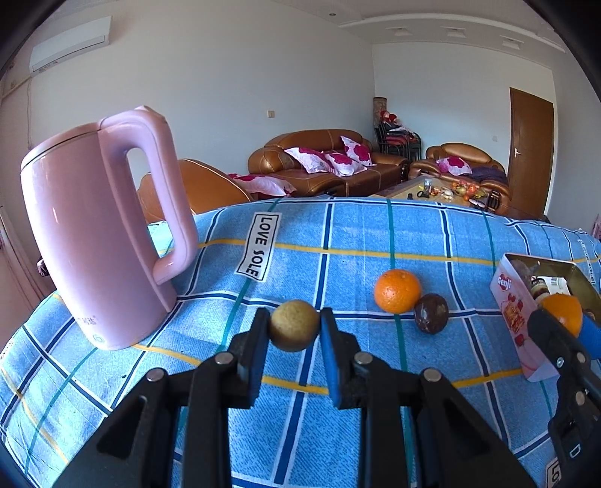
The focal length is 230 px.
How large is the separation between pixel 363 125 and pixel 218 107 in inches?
103.88

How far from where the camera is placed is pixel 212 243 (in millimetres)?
287

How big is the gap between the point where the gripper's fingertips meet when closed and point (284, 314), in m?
0.027

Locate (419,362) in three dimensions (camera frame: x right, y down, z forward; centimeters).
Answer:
(10.3, 8.7, 15.4)

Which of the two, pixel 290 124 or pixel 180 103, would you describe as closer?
pixel 180 103

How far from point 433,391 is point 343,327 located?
147mm

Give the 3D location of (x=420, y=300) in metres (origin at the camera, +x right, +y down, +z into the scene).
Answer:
(0.112, 0.039, 0.179)

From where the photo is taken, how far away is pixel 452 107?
2581 mm

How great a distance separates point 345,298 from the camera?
229 mm

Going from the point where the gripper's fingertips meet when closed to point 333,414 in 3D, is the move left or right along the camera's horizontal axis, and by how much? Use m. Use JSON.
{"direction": "right", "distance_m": 0.027}

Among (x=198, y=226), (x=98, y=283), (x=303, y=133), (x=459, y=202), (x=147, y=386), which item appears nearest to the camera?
(x=147, y=386)

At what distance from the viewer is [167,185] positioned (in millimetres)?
162

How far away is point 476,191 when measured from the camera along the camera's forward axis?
1.527 metres

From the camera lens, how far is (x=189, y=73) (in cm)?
147.7

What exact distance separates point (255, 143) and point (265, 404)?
2.590 m

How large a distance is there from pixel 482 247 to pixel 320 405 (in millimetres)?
276

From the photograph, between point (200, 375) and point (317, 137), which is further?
point (317, 137)

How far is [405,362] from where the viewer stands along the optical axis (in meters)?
0.157

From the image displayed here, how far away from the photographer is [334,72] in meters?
2.615

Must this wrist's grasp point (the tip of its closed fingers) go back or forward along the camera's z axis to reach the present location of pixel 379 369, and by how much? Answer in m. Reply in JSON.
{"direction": "back", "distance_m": 0.064}

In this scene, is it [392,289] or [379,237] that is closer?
[392,289]

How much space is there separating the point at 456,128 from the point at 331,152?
246.6 cm

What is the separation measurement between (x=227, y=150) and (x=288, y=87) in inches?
45.88

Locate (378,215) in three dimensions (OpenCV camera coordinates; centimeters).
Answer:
(10.7, -5.2, 27.4)

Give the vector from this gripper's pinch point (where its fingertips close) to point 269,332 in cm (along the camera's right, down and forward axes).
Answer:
(-1.1, 0.1, -2.6)

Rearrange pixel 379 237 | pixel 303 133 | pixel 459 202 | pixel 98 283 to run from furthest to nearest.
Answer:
1. pixel 303 133
2. pixel 459 202
3. pixel 379 237
4. pixel 98 283

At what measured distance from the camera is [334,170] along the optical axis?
7.116 feet
